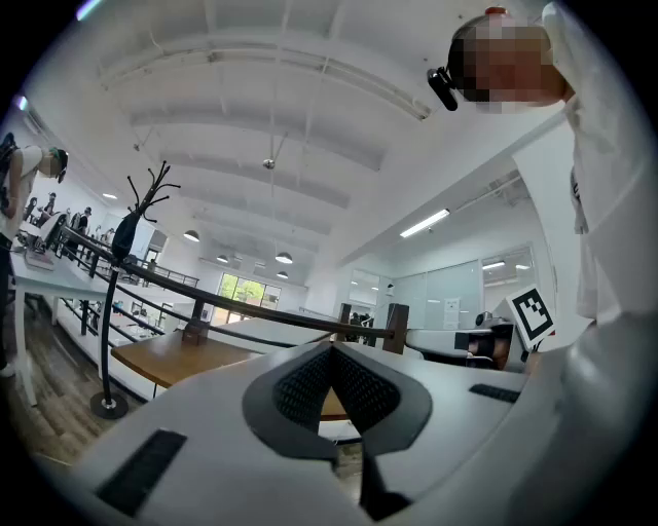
Is the distance from the camera to the surface at (371, 238) smaller than the distance from the camera to the surface at (263, 301)?

Yes

The surface at (319, 178) and the surface at (284, 284): which of them is farther from the lens?

The surface at (284, 284)

what depth is the surface at (289, 288) at
Answer in metres.

7.52 metres

What's the distance to the surface at (361, 330) from the camera position? Answer in metres.

1.21 metres

How far does the surface at (363, 191) lie from the point of view of this shot? Answer in metres.

3.08 metres

